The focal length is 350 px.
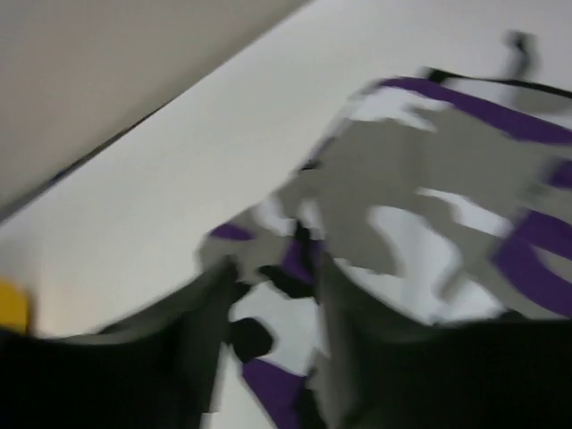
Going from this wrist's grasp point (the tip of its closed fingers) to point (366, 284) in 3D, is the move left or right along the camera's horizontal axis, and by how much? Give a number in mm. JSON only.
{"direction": "right", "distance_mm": 57}

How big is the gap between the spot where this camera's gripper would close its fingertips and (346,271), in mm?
102

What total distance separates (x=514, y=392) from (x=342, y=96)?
335 millimetres

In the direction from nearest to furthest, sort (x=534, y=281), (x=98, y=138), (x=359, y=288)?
1. (x=359, y=288)
2. (x=534, y=281)
3. (x=98, y=138)

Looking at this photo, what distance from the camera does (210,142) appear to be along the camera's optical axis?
1.326ft

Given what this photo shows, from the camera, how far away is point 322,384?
0.226 m

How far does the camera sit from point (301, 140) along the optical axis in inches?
13.50

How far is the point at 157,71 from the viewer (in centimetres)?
43.0

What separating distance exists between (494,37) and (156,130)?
0.385m

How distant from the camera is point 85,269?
439 millimetres

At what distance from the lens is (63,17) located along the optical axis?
35.6 cm

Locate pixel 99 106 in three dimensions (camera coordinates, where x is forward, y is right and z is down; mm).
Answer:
(447, -240, -141)

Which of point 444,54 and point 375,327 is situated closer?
point 375,327

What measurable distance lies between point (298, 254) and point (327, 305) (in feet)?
0.531

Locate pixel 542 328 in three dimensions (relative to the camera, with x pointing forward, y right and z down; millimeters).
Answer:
(33, 24, 11)

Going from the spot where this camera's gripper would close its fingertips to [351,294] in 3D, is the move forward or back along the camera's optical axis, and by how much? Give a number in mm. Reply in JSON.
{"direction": "back", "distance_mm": 50}

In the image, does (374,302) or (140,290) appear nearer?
(374,302)

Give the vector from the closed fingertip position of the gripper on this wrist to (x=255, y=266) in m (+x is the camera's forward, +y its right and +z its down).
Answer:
(0.123, -0.020, 0.019)

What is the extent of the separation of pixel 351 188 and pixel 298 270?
70 mm

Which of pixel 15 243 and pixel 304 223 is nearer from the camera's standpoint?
pixel 304 223

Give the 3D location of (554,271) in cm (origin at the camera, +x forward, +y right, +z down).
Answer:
(18.0, 13.8, 2.8)

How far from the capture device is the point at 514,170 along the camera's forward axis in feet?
0.680

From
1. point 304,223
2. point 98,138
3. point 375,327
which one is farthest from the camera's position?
point 98,138

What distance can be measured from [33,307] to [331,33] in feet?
1.659

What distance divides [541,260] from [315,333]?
0.139 metres

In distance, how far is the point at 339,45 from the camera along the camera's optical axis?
0.360m

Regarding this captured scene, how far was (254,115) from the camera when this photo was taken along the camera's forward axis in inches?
15.15
